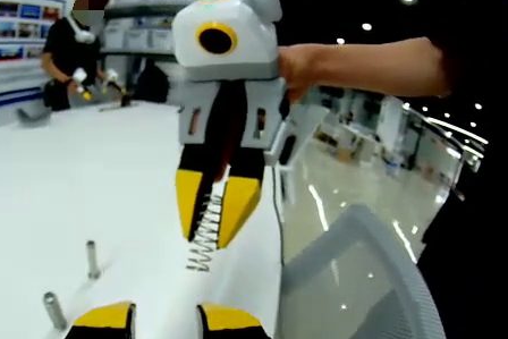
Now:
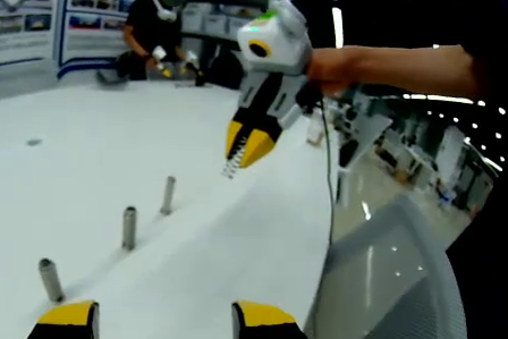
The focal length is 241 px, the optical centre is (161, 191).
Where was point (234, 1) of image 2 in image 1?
[156, 13]
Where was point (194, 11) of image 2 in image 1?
[116, 29]
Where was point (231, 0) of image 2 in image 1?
[153, 12]
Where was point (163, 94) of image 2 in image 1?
[89, 121]
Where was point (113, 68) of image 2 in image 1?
[40, 98]
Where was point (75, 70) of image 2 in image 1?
[2, 106]
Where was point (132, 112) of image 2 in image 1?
[54, 151]
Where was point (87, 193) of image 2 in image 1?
[13, 264]
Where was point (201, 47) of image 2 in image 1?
[125, 63]
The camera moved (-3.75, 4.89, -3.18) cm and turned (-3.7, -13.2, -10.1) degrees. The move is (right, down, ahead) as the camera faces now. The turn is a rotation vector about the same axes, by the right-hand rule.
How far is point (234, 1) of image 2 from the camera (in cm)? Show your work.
Same point in image 1: (156, 13)
Lens distortion: too large to triangulate
Depth ≈ 200.6 cm
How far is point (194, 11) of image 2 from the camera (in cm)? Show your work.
Same point in image 1: (116, 29)
Lens distortion: too large to triangulate
Depth ≈ 222.3 cm
